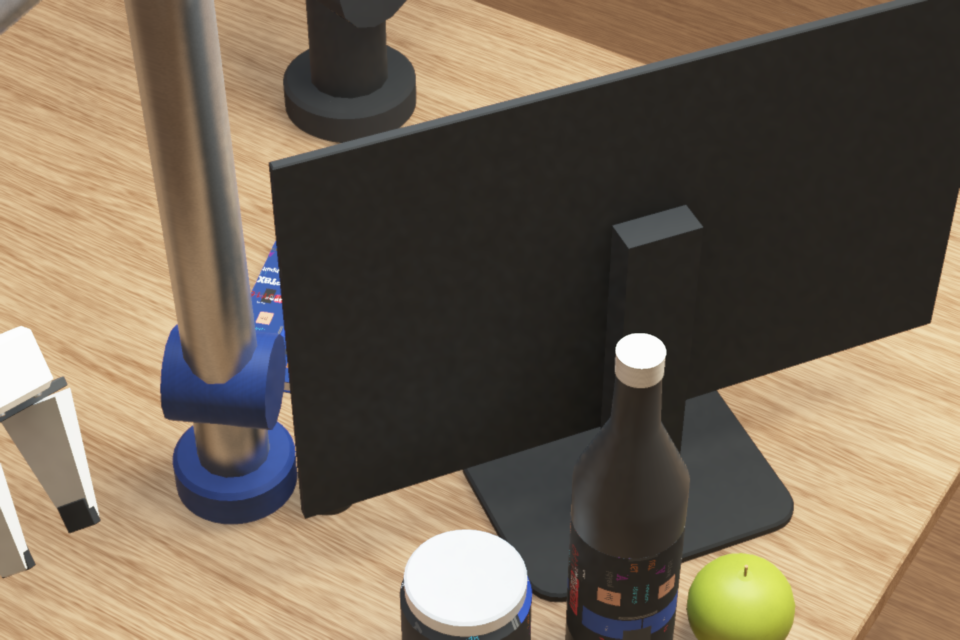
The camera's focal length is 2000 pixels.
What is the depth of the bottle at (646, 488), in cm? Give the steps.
Actual span ≈ 7.4 cm
Edge pixels: (572, 485), (688, 491)
Apparent span = sqrt((688 - 572)^2 + (491 - 485)^2) = 116 px
Depth = focal length * actual span / apparent span = 2000 * 7.4 / 116 = 127.6 cm
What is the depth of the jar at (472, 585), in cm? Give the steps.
Actual span ≈ 8.5 cm
Edge pixels: (401, 585), (529, 585)
Apparent span = 529 - 401 = 128 px
Depth = focal length * actual span / apparent span = 2000 * 8.5 / 128 = 132.8 cm
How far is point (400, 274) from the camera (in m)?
1.286
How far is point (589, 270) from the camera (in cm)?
135.5
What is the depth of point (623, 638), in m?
1.350
